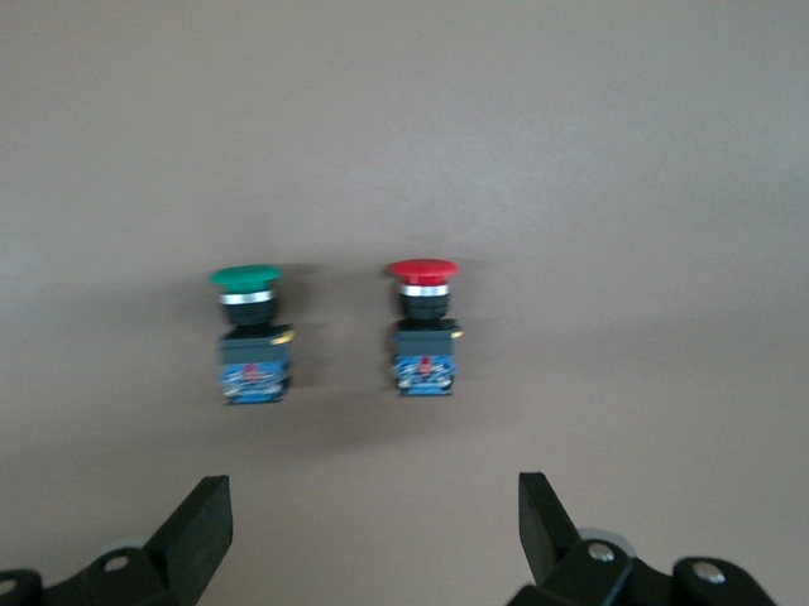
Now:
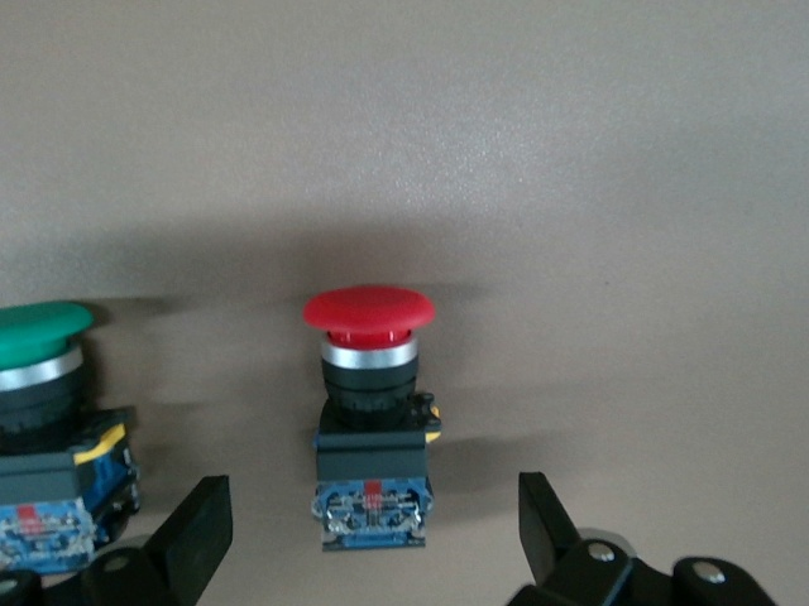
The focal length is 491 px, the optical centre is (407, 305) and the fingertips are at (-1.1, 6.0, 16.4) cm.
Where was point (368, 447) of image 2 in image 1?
[423, 339]
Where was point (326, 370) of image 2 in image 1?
[400, 298]
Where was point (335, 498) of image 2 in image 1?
[406, 365]
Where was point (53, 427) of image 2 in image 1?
[259, 326]
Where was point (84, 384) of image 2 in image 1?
[273, 307]
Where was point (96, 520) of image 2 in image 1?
[280, 376]
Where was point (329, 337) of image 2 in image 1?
[402, 281]
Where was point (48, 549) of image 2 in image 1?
[258, 388]
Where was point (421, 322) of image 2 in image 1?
[450, 273]
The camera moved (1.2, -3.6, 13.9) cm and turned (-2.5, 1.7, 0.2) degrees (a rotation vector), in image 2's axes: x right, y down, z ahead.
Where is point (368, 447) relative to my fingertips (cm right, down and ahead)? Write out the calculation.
Match in image 1: (423, 339)
Lens distortion: small
With the camera's turn undone = (423, 339) rotated by (2.5, -1.7, -0.2) degrees = (408, 317)
Parallax in y = 317 − 447 = -130 px
Pixels from centre = 317 − 305 = 12 px
Depth = (focal length × move down − pixels from centre × move ahead) / parallax = (491 × (-3.6) − 12 × 13.9) / (-130) = (-1767.6 − 166.8) / (-130) = -1934.4 / (-130) = 14.9 cm
Right of the camera = (x − centre x) × depth / focal length = (368 − 407) × 14.9 / 491 = -1.2 cm
Down from the camera = (y − centre y) × depth / focal length = (447 − 305) × 14.9 / 491 = 4.3 cm
From the fingertips = (right, down, depth) − fingertips = (-1.2, 4.3, 14.9) − (-1.1, 6.0, 16.4) = (-0.1, -1.7, -1.5) cm
Would the fingertips close on that exact spot? maybe
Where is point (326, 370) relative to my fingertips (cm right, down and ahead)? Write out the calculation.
Match in image 1: (400, 298)
Lens distortion: small
With the camera's turn undone = (400, 298) rotated by (2.5, -1.7, -0.2) degrees = (385, 277)
Parallax in y = 277 − 370 = -93 px
Pixels from centre = 277 − 305 = -28 px
Depth = (focal length × move down − pixels from centre × move ahead) / parallax = (491 × (-3.6) − (-28) × 13.9) / (-93) = (-1767.6 − (-389.2)) / (-93) = -1378.4 / (-93) = 14.8 cm
Right of the camera = (x − centre x) × depth / focal length = (326 − 407) × 14.8 / 491 = -2.4 cm
Down from the camera = (y − centre y) × depth / focal length = (370 − 305) × 14.8 / 491 = 2.0 cm
From the fingertips = (right, down, depth) − fingertips = (-2.4, 2.0, 14.8) − (-1.1, 6.0, 16.4) = (-1.3, -4.0, -1.6) cm
Would the fingertips close on that exact spot? no
